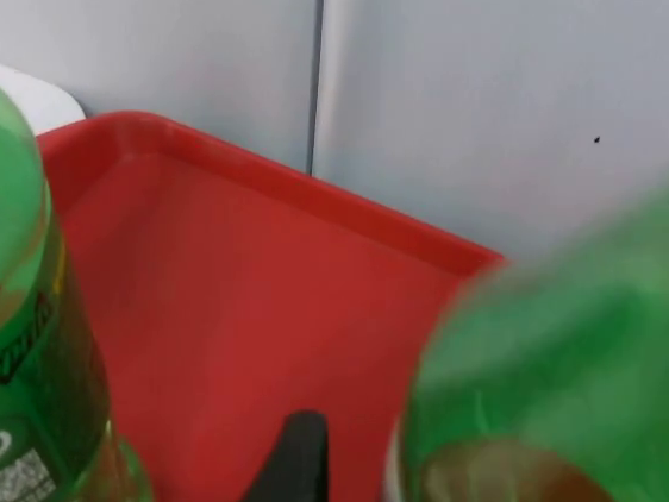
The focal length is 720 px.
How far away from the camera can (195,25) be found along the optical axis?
0.951 feet

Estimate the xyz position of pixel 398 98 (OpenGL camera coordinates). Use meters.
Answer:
(0.024, 0.057, -0.273)

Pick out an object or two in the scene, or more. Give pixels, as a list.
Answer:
- held bottle [567,374]

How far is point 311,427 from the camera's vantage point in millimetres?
107

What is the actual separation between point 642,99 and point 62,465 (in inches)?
7.77

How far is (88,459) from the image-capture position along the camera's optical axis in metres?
0.15

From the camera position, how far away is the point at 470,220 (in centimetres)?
30.5

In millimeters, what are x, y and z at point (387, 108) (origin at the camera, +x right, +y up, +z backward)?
(20, 54, -279)

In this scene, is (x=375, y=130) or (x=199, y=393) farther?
(x=375, y=130)

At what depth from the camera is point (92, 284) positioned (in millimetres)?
291

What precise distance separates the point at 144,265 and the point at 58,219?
3.9cm

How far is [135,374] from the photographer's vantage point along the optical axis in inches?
10.62

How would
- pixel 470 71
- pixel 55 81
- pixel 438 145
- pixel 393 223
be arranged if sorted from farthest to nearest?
pixel 55 81 > pixel 393 223 > pixel 438 145 > pixel 470 71

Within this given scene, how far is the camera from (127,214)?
1.012 feet

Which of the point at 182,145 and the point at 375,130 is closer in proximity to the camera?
the point at 375,130

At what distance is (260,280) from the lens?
0.985 feet

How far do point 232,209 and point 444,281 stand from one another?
3.83 inches

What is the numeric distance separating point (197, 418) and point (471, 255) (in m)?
0.13
